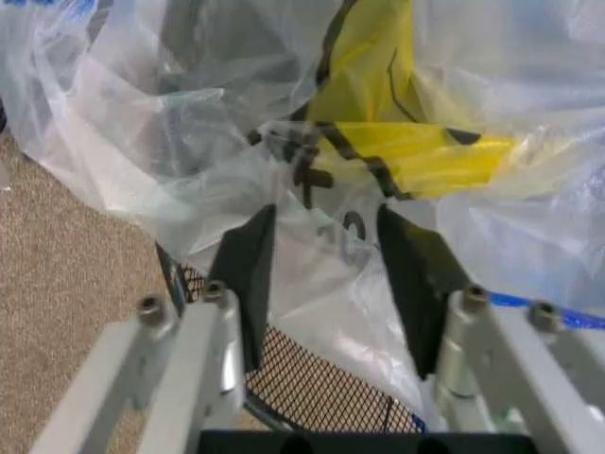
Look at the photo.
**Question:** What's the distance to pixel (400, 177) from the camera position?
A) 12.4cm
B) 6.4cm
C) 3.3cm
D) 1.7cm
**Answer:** A

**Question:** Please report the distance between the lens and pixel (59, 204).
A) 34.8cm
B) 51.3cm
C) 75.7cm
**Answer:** A

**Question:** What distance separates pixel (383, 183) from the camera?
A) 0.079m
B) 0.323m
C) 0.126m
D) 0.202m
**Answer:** C

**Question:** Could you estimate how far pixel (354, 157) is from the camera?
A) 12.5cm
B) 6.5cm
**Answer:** A

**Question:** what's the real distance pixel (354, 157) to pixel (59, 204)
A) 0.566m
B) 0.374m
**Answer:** B

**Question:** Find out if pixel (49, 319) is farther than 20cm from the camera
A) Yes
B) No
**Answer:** A

